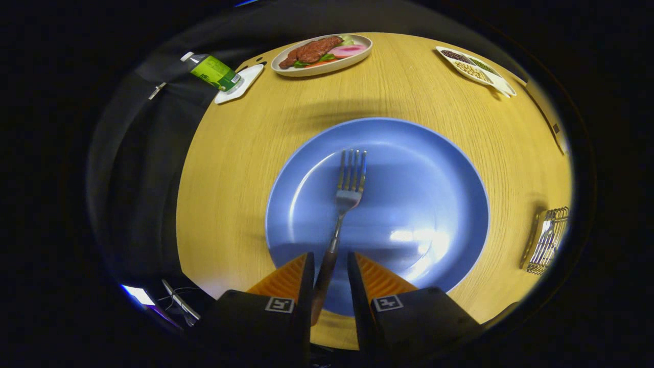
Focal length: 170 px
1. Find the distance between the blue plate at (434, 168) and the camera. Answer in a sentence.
The blue plate at (434, 168) sits about 13.9cm away.
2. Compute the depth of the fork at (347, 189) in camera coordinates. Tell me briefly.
15.9cm or so.
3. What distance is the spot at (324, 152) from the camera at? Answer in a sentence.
The depth is 16.6cm.
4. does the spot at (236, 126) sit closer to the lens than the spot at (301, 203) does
no
